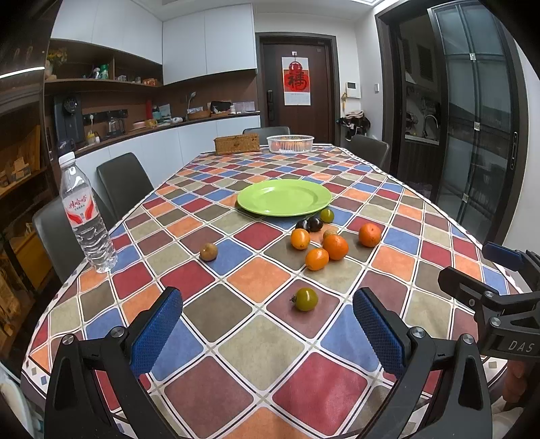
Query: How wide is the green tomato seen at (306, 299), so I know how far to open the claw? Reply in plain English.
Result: roughly 0.028 meters
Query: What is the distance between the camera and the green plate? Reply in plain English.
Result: I'd say 0.505 meters.
